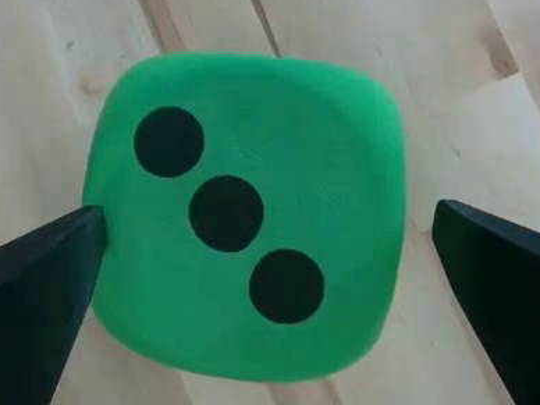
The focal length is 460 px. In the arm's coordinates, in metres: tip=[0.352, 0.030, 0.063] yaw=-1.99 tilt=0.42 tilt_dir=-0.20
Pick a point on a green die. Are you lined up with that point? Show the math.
Green die: pixel (247, 217)
Going straight down, the gripper lands at: (280, 229)
Gap right in the picture ≈ -0.008 m
Gap up in the picture ≈ 0.003 m
Picture right, in the arm's axes = (cos(yaw), sin(yaw)) = (cos(-1.99), sin(-1.99)) = (-0.407, -0.913)
Picture up, in the arm's axes = (-sin(yaw), cos(yaw)) = (0.913, -0.407)
Move = gap right × picture right + gap up × picture up = -0.008 × (-0.407, -0.913) + 0.003 × (0.913, -0.407) = (0.006, 0.006) m
Goal = tip + move = (0.352, 0.030) + (0.006, 0.006) = (0.358, 0.036) m
Length of the move = √(0.006² + 0.006²) = 0.008 m
Lined up (within 0.02 m)? 0.008 < 0.02, so yes
